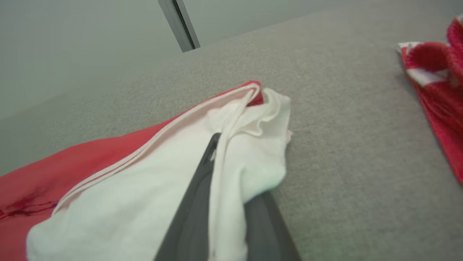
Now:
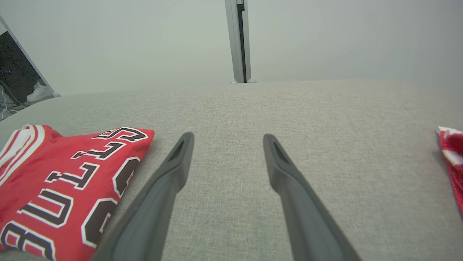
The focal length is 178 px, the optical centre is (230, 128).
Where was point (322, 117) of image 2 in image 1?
[263, 69]
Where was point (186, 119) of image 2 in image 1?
[105, 114]
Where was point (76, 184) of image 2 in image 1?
out of view
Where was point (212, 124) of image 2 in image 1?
[135, 113]
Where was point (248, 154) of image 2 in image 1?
hidden
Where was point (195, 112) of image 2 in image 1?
[117, 102]
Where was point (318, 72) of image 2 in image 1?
[269, 22]
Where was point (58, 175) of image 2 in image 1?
out of view
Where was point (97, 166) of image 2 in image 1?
out of view
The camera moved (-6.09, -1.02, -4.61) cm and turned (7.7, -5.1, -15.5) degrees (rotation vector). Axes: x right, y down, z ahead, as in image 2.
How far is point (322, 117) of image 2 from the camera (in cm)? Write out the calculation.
Match in image 1: (263, 69)
Lens distortion: small
Corrected for the turn = (263, 69) rotated by (-7.7, 5.1, 15.5) degrees = (290, 106)
Parallax in x = 290 - 322 = -32 px
Pixels from centre = 290 - 230 = 60 px
Depth = (focal length * move right - pixels from centre * move ahead) / parallax = (178 * (-6.09) - 60 * (-4.61)) / (-32) = (-1084.02 - (-276.6)) / (-32) = -807.42 / (-32) = 25.2 cm
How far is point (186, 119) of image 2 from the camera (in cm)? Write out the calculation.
Match in image 1: (105, 114)
Lens distortion: small
Corrected for the turn = (105, 114) rotated by (-7.7, 5.1, 15.5) degrees = (133, 109)
Parallax in x = 133 - 186 = -53 px
Pixels from centre = 133 - 230 = -97 px
Depth = (focal length * move right - pixels from centre * move ahead) / parallax = (178 * (-6.09) - (-97) * (-4.61)) / (-53) = (-1084.02 - 447.17) / (-53) = -1531.19 / (-53) = 28.9 cm
